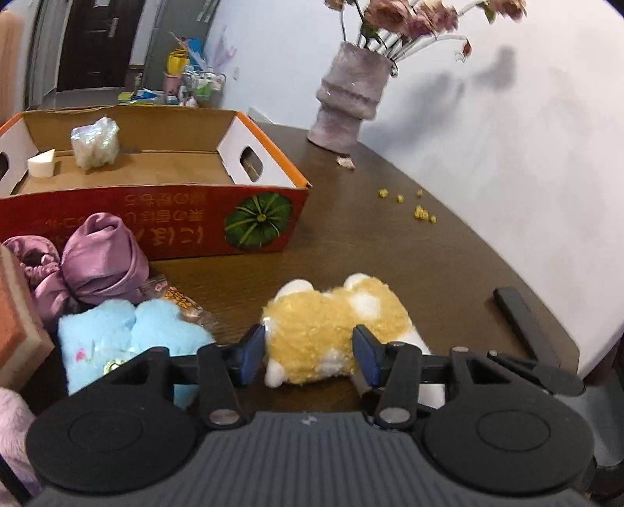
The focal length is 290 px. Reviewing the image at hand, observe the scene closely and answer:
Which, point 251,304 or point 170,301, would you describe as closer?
point 170,301

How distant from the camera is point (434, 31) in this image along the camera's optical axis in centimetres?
36.2

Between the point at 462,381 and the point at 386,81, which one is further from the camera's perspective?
the point at 386,81

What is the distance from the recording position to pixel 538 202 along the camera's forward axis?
434mm

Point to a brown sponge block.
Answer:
[19,324]

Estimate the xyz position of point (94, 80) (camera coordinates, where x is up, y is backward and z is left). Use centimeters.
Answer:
(256.9, -266.0, 308.7)

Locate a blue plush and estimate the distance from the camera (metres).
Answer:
(128, 335), 0.121 metres

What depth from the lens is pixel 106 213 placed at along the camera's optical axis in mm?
156

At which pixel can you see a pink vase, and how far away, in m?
(351, 105), 0.514 m

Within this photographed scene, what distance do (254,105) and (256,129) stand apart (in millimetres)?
1238

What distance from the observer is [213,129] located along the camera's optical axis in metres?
0.36

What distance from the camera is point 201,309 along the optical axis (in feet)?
0.61

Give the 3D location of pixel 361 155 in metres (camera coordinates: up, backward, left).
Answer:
(0.250, -0.656, -0.120)

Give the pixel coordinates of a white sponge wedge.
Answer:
(40, 162)

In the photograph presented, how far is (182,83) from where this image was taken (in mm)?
1713

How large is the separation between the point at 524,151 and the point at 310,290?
557mm

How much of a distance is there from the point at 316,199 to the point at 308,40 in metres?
1.00

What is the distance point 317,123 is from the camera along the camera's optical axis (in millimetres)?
577

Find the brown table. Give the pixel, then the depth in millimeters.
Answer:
(409, 242), 388 millimeters

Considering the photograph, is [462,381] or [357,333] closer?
[462,381]

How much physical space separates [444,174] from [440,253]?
30.2 cm

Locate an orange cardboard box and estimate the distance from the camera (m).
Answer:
[163,218], 0.185 m

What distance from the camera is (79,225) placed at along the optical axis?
0.490 feet
